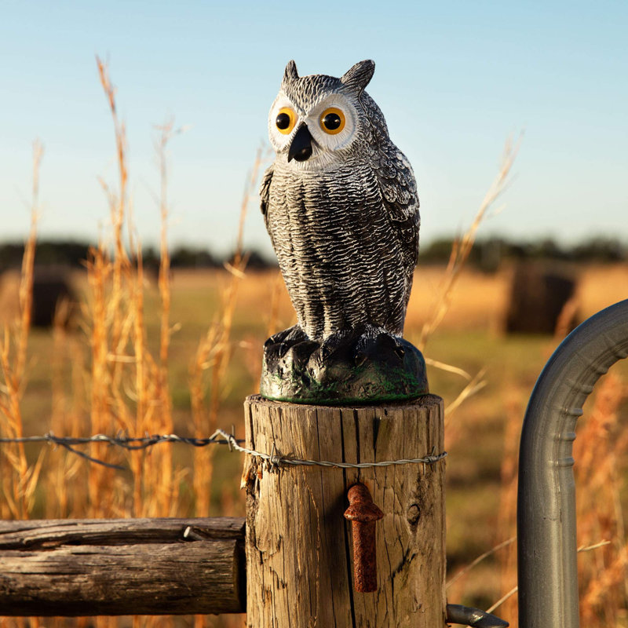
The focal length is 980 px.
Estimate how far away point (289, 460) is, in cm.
110.8
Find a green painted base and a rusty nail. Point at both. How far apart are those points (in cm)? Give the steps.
Green painted base: at (341, 367), depth ≈ 114.1 cm
Rusty nail: at (363, 537), depth ≈ 106.8 cm
Offset in the image plane ≈ 18.2 cm
Depth offset = 114.1 - 106.8 = 7.3 cm
Straight-line distance = sqrt(offset in the image plane^2 + depth offset^2) = sqrt(18.2^2 + 7.3^2) = 19.6 cm
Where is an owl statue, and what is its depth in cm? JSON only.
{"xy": [340, 244], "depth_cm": 119.5}
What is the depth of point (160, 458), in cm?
163.1
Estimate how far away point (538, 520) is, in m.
1.10
